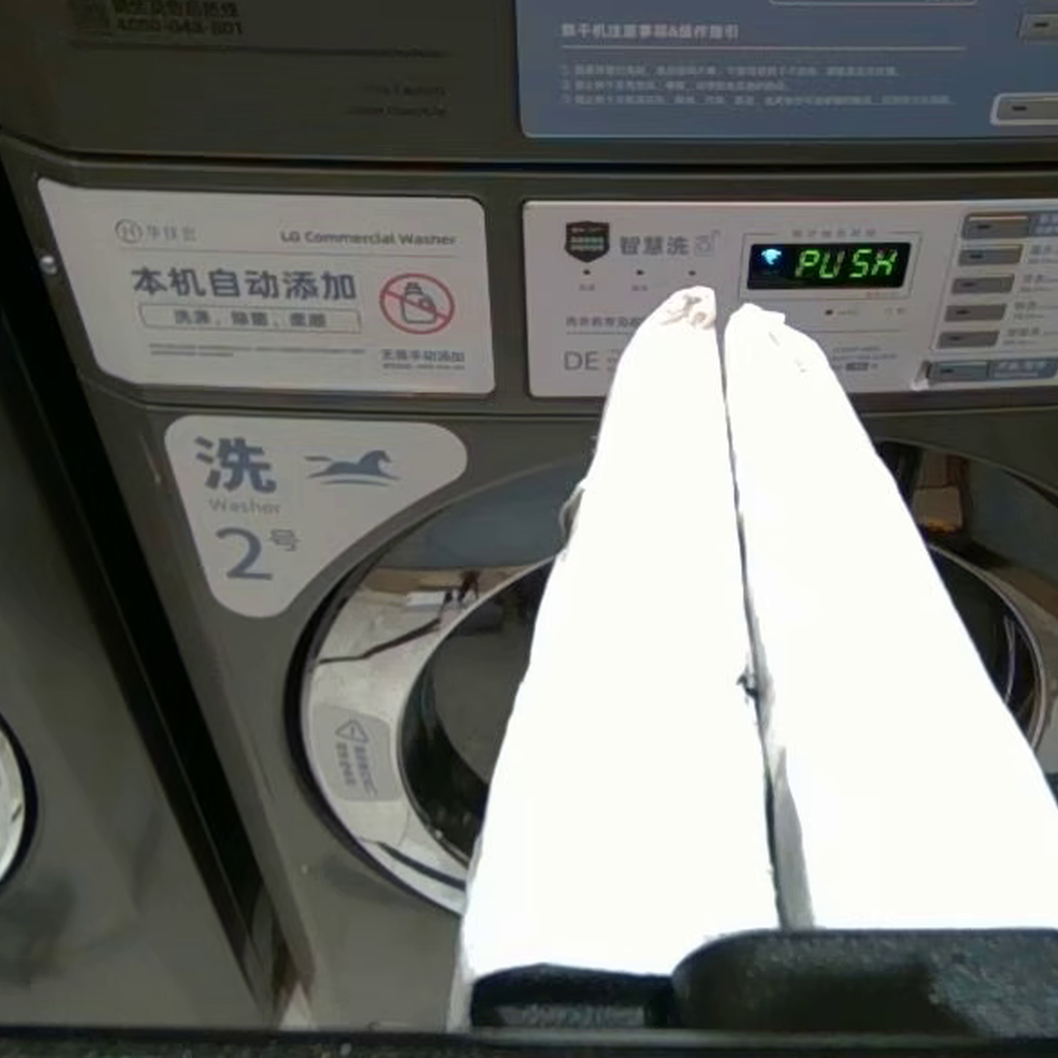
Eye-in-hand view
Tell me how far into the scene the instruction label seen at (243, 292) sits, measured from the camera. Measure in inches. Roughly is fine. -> 20in
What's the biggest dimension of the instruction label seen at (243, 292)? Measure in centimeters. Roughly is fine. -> 18cm
